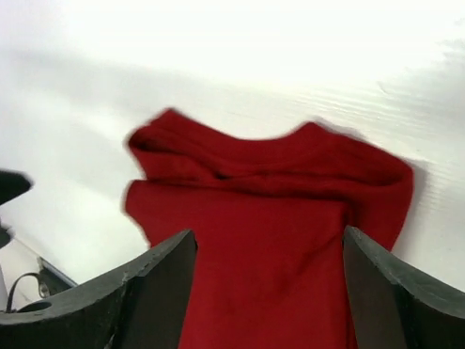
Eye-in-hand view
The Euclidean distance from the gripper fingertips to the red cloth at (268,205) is 11.0 centimetres.
